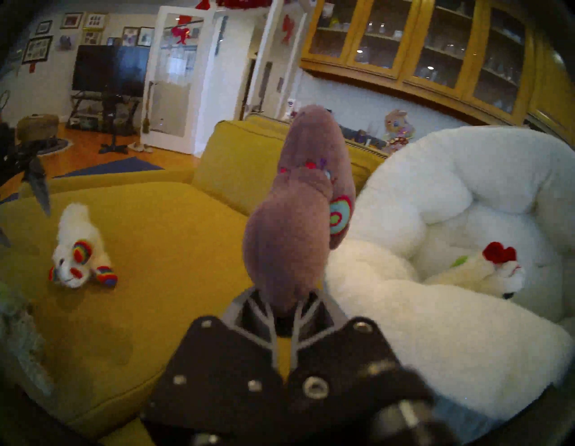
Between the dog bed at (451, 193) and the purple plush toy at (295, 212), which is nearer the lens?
The closer one is the purple plush toy.
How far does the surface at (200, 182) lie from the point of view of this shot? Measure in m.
It's roughly 0.797 meters from the lens.
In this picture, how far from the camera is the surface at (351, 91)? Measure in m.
It's 1.830 meters away.
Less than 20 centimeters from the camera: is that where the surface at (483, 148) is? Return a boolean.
False
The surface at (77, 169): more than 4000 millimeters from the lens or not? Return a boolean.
False
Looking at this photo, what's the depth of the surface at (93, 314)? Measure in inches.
It's about 9.4 inches away.
